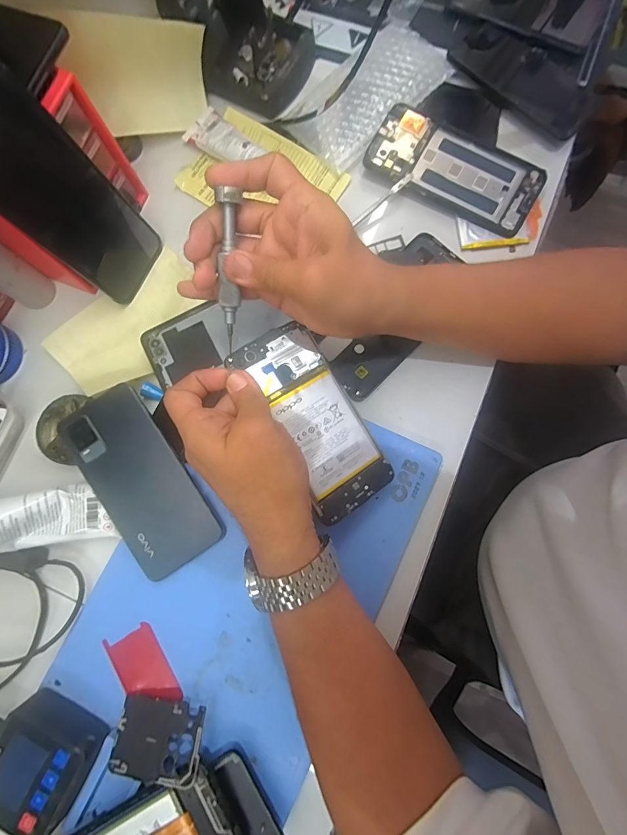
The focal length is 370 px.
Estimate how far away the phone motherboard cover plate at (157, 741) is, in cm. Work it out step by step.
Edge pixels: (159, 698), (146, 785)
Actual span across the line of sight ≈ 6.5 cm
Span in pixels = √((159 - 146)² + (785 - 698)²) = 88 px
Depth = focal length × actual span / span in pixels = 370 × 6.5 / 88 = 27.3 cm
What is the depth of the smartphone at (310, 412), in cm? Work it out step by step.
Edge pixels: (265, 333), (363, 504)
Actual span across the line of sight ≈ 15.4 cm
Span in pixels = √((363 - 265)² + (504 - 333)²) = 197 px
Depth = focal length × actual span / span in pixels = 370 × 15.4 / 197 = 28.9 cm
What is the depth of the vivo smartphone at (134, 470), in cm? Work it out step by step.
Edge pixels: (87, 399), (190, 562)
Actual span across the line of sight ≈ 16.3 cm
Span in pixels = √((190 - 87)² + (562 - 399)²) = 193 px
Depth = focal length × actual span / span in pixels = 370 × 16.3 / 193 = 31.2 cm
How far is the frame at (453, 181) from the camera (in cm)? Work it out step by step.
Edge pixels: (377, 129), (532, 208)
Actual span across the line of sight ≈ 16.9 cm
Span in pixels = √((532 - 377)² + (208 - 129)²) = 174 px
Depth = focal length × actual span / span in pixels = 370 × 16.9 / 174 = 35.9 cm
